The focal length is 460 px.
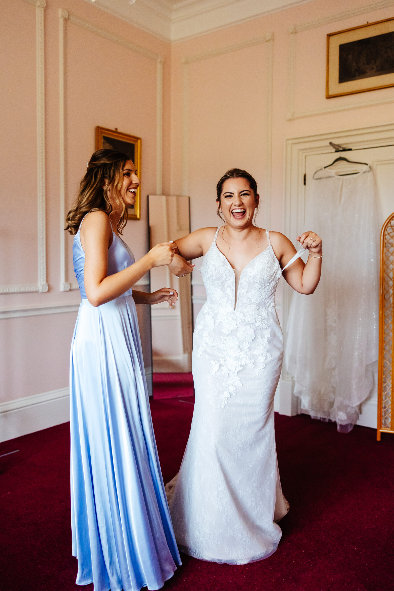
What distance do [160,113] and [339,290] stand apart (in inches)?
104

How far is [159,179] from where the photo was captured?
4.95 meters

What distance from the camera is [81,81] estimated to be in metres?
4.02

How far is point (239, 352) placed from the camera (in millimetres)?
2247

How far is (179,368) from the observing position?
487cm

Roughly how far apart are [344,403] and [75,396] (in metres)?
2.62

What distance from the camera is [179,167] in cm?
507

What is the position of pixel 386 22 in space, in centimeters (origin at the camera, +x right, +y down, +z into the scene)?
(149, -215, 365)

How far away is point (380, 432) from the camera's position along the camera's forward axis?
3.62 meters

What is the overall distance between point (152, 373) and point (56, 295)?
1442 mm

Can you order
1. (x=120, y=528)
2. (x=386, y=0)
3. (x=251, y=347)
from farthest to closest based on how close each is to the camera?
(x=386, y=0)
(x=251, y=347)
(x=120, y=528)

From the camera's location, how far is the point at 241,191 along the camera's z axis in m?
2.29

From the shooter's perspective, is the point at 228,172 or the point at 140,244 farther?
the point at 140,244

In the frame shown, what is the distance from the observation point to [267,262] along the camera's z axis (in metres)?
2.30

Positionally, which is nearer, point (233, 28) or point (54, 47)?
point (54, 47)

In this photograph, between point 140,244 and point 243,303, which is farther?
point 140,244

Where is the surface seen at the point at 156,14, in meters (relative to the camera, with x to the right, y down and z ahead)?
(-0.41, -2.85, 4.72)

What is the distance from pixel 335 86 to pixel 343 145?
501mm

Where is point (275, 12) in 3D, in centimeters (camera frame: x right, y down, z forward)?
(72, -259, 424)

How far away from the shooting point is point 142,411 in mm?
1960

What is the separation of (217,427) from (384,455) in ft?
5.99

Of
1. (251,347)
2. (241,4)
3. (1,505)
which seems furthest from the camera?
(241,4)

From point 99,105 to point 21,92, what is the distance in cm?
81
